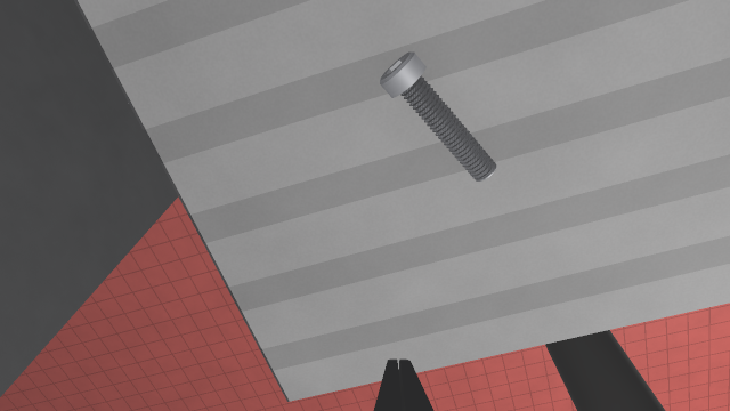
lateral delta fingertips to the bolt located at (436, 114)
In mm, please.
11 mm right to line up with the bolt located at (436, 114).
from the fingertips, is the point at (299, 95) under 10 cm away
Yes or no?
Yes.
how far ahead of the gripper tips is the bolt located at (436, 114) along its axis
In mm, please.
About 38 mm, forward only.
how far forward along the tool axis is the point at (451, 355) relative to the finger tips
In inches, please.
That'd be 1.9 in.
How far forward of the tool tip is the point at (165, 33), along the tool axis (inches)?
Estimated 1.9 in.
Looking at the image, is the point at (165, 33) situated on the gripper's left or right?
Pretty sure it's left.
